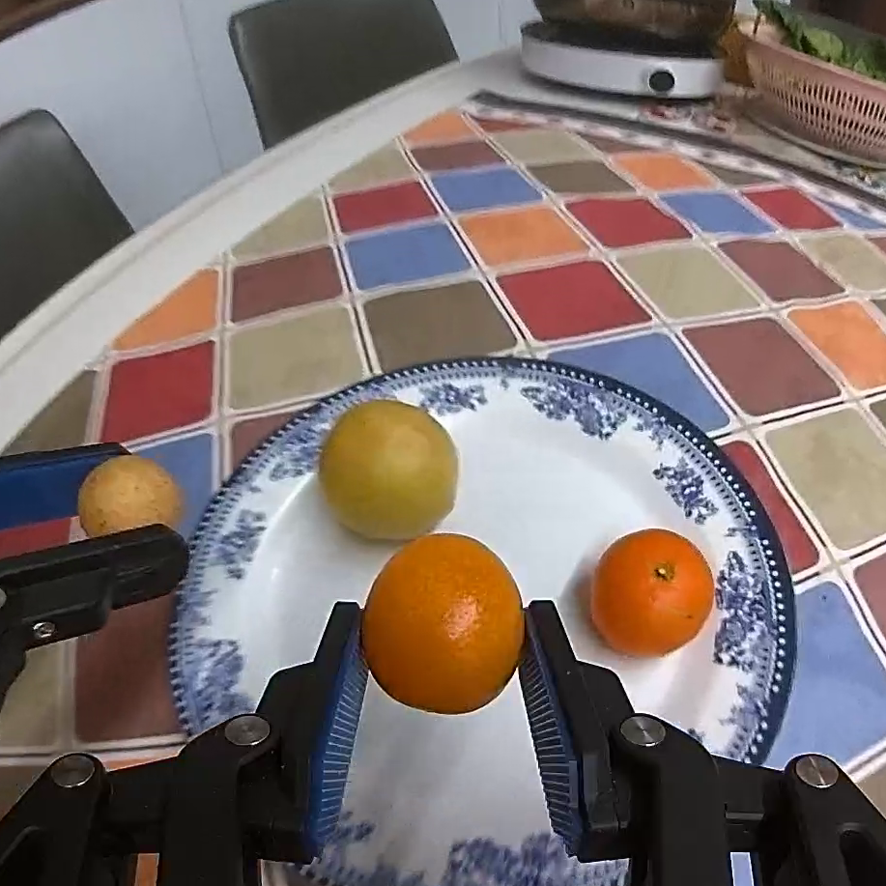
how wide the orange is?
Somewhere near 31 mm.
In the actual world, the orange seen at x=442, y=622 is how far from the small tangerine seen at x=654, y=591?
Estimated: 89 mm.
Depth-wise, which is further back, the orange or the small tangerine?
I think the small tangerine.
